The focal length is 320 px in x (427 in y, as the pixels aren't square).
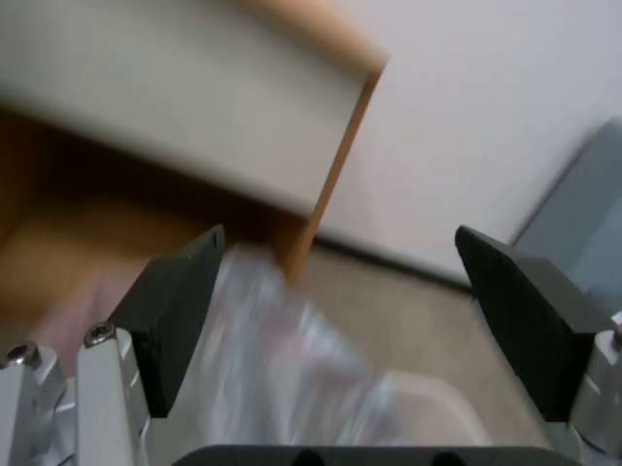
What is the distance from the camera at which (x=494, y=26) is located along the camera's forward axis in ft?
2.306

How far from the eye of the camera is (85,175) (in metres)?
0.558

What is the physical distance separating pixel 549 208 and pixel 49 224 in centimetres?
119.0

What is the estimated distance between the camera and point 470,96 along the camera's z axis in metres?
0.782

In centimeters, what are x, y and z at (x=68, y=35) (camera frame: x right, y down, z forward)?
(-23.5, -14.4, 30.2)

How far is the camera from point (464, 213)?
38.86 inches

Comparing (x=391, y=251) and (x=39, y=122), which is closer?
(x=39, y=122)

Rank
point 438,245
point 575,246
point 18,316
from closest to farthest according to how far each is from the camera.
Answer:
point 18,316, point 575,246, point 438,245

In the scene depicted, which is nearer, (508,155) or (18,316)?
(18,316)

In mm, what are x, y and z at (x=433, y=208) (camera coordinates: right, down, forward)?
(367, -58, 955)

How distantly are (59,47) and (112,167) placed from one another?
319mm

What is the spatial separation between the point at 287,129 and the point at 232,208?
13.23 inches

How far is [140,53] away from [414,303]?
86.1cm

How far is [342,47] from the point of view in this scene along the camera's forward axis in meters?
0.334

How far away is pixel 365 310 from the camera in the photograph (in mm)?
835

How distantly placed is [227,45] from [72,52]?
0.499 feet

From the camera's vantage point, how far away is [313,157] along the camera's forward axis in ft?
1.308

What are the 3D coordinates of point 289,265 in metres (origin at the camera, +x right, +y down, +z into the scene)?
(-0.033, 0.035, 0.471)

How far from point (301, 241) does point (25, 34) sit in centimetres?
33.1

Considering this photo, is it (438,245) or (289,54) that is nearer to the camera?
(289,54)

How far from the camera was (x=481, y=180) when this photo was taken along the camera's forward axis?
36.52 inches

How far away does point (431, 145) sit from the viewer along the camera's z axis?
0.841 m

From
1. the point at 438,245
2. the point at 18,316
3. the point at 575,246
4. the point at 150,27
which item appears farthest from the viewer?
the point at 438,245
